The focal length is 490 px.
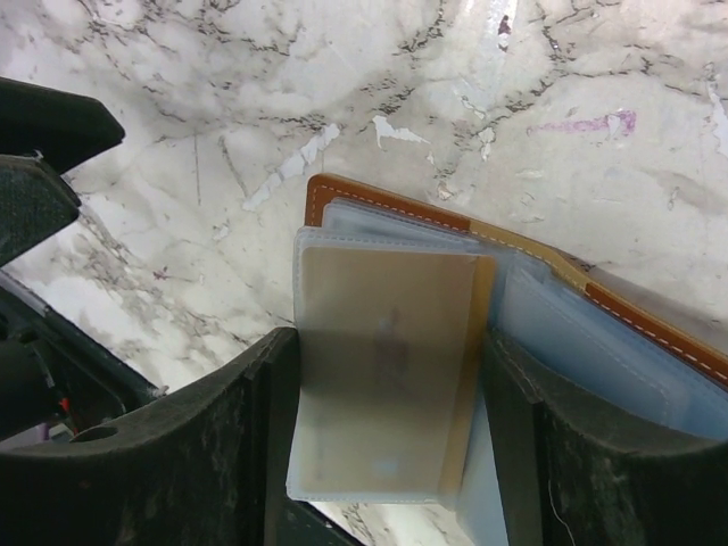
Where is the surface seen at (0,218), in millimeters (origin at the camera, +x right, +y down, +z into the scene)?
(-70, -10, 101)

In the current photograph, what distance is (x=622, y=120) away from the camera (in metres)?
0.112

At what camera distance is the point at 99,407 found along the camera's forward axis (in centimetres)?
33.5

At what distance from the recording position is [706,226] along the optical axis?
0.107 metres

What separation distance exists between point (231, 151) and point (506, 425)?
0.148 metres

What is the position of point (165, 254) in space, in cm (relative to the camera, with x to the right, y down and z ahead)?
(-9.5, -0.9, 24.7)

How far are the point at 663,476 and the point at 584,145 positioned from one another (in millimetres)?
96

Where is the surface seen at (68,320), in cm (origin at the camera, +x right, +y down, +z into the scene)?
(-19.5, 3.1, 34.4)

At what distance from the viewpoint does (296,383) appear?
0.455 feet

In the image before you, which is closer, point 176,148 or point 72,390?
point 176,148

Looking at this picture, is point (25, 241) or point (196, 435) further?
point (25, 241)

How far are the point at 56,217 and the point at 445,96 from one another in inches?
3.91

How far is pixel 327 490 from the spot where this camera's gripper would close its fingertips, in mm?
53

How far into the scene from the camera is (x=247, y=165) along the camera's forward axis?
0.640 ft

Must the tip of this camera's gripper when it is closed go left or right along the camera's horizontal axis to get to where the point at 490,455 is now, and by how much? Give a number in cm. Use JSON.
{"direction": "right", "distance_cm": 2.9}

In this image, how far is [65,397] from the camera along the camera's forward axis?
35.2cm

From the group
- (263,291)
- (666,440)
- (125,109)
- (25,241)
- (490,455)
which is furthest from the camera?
(125,109)

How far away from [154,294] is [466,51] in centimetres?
20.3

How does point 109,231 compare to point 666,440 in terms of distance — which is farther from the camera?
point 109,231

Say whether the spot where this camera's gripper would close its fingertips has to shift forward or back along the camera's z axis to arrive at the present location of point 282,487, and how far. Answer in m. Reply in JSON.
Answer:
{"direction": "back", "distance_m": 0.023}

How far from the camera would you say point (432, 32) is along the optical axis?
13.6 centimetres

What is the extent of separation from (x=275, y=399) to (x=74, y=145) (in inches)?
3.80

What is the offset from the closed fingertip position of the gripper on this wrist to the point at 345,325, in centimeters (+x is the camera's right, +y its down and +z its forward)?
(-1.4, -0.5, -1.0)

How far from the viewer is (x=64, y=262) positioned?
1.044 feet

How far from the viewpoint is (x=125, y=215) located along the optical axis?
0.259 metres

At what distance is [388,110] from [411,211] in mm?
31

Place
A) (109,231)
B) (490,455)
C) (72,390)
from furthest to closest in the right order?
(72,390) → (109,231) → (490,455)
